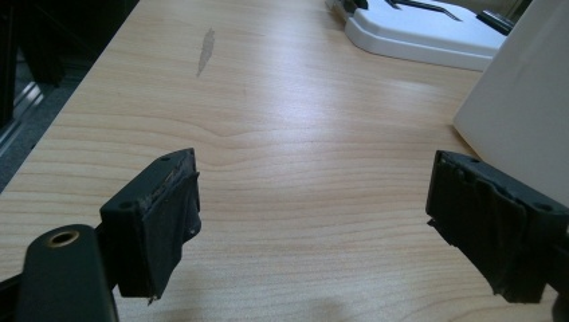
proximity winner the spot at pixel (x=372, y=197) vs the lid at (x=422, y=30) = The spot at pixel (x=372, y=197).
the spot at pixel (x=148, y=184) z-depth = 69 millimetres.
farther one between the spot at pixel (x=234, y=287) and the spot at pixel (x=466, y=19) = The spot at pixel (x=466, y=19).
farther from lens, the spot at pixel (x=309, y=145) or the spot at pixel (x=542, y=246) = The spot at pixel (x=309, y=145).
